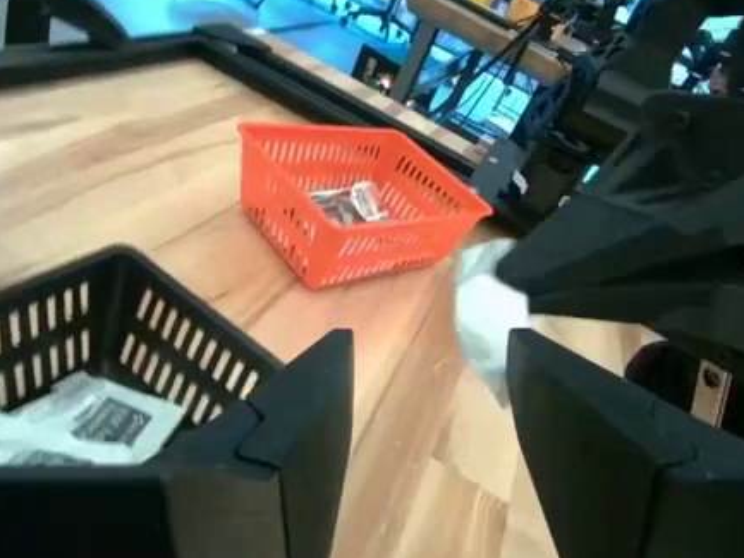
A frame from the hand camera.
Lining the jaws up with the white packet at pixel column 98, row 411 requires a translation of one hundred twenty-one millimetres left and seventy-three millimetres down.
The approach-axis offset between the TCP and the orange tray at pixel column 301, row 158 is three hundred ten millimetres.
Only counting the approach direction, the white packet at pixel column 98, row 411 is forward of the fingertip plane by eighty-six millimetres.
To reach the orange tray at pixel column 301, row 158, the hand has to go left.
